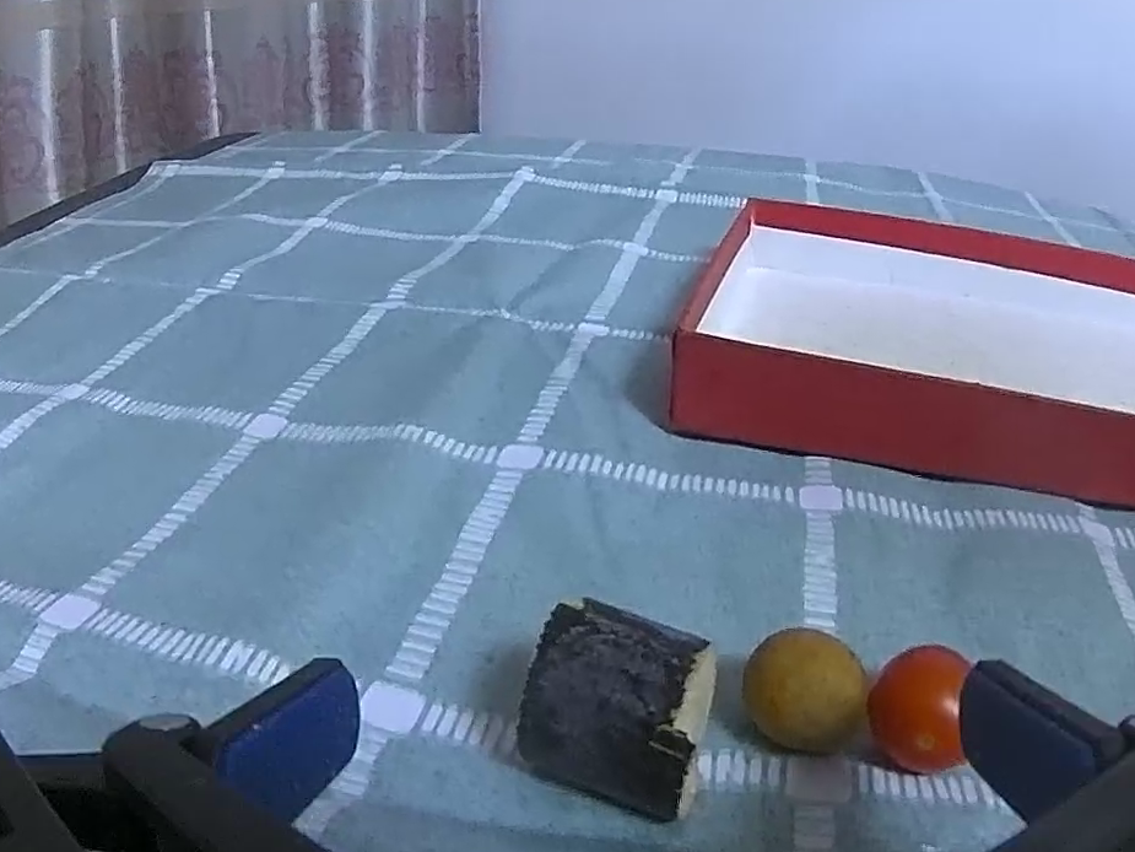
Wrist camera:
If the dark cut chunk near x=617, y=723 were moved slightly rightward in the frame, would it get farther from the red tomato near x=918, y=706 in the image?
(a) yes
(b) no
b
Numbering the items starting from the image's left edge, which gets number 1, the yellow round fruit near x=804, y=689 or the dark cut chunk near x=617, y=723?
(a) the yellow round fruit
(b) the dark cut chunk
b
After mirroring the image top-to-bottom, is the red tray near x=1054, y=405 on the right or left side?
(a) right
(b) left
a
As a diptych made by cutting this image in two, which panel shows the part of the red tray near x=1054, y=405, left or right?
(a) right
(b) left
a
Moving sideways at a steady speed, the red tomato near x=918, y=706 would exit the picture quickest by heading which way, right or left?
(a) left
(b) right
b
